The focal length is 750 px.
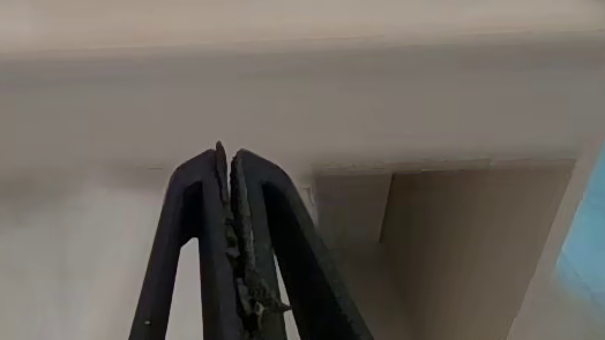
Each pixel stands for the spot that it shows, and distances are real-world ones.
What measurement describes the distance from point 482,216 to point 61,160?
418mm

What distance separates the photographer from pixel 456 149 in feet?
1.838

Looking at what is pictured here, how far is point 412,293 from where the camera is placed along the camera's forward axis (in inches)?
37.18

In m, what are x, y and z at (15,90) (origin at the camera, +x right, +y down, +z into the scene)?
(-0.182, -0.051, 0.458)

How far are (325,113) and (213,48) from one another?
0.306ft

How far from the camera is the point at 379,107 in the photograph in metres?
0.521

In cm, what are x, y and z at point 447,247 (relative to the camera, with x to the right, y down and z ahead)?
(14.9, 8.3, 83.5)

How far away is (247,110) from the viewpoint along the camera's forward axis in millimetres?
501

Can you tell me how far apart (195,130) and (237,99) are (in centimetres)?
3.6

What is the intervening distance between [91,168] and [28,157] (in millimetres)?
44

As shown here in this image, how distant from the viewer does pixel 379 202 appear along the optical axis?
1.028 m

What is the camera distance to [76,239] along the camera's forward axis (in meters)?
0.659

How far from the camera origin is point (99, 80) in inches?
18.29

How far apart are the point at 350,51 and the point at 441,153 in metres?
0.117

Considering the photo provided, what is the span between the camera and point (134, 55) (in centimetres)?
45.7

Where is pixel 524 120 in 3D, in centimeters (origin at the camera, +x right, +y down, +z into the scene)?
(14.9, -3.3, 55.4)

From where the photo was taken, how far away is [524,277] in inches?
26.32
